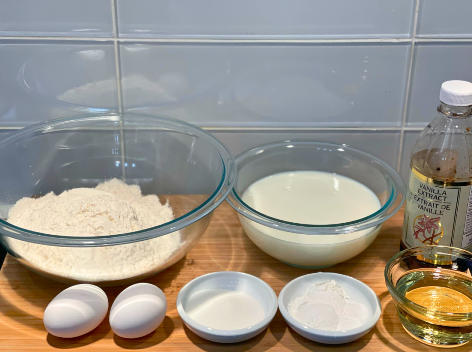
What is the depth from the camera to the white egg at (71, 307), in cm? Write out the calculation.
Edges: (44, 310), (108, 309)
Physical span parallel to the image plane ≈ 8.5 cm
Span in pixels = √((108 − 44)² + (310 − 309)²) = 64 px
Focal length ≈ 440 px
Distance = focal length × physical span / span in pixels = 440 × 8.5 / 64 = 58.4 cm
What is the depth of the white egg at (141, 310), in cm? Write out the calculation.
Edges: (110, 310), (166, 310)
Physical span parallel to the image plane ≈ 7.6 cm
Span in pixels = 166 − 110 = 56 px
Distance = focal length × physical span / span in pixels = 440 × 7.6 / 56 = 59.7 cm
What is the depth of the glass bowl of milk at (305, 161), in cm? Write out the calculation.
Edges: (227, 198), (404, 197)
Physical span parallel to the image plane ≈ 32.6 cm
Span in pixels = √((404 − 227)² + (198 − 197)²) = 177 px
Distance = focal length × physical span / span in pixels = 440 × 32.6 / 177 = 81.0 cm
